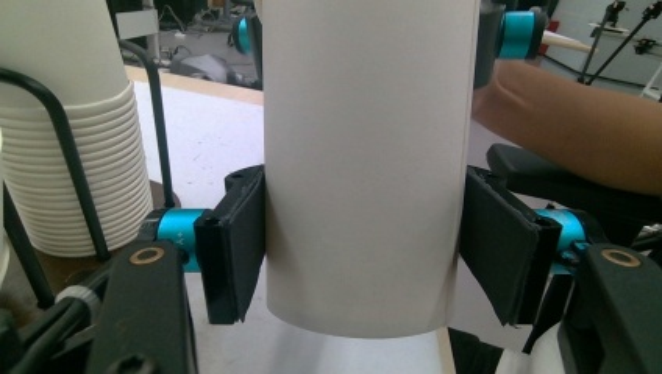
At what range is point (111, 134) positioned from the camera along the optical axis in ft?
0.626

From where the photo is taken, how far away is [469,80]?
8.6 cm

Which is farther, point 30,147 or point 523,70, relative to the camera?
point 523,70

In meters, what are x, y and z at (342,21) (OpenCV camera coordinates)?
(0.003, -0.037, 0.076)

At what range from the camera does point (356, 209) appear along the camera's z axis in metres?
0.084

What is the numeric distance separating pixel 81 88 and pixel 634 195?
1.483 ft

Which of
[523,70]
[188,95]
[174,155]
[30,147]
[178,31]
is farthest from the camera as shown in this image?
[178,31]

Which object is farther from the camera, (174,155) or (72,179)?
(174,155)

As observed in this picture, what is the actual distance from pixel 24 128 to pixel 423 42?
19.4 centimetres

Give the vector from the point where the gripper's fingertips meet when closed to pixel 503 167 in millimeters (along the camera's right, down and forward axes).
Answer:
(174, -28, 247)

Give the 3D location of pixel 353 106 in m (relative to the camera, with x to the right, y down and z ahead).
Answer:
(0.005, -0.019, 0.080)

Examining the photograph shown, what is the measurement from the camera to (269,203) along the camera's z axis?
95mm

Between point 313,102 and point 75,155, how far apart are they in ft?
0.516

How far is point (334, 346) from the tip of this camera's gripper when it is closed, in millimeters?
131

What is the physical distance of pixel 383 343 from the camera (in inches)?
8.47

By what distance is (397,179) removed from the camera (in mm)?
83

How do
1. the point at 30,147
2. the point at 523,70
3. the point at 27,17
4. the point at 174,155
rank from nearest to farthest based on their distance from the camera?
the point at 27,17 → the point at 30,147 → the point at 523,70 → the point at 174,155

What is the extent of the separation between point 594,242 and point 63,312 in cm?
11.2

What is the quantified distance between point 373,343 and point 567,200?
259mm

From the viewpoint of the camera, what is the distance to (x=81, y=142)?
17.8cm

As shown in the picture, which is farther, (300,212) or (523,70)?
(523,70)

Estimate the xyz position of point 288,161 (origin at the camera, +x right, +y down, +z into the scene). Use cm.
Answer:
(-1.1, -0.7, 8.8)

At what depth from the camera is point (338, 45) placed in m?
0.077

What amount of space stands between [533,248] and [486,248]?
0.016 meters

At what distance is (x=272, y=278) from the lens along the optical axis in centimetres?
9.9

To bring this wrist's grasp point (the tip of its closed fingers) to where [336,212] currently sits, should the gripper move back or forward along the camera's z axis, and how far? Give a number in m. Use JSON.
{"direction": "back", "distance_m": 0.028}

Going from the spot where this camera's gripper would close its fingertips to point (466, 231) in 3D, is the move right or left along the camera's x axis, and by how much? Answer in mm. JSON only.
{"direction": "right", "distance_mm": 29}
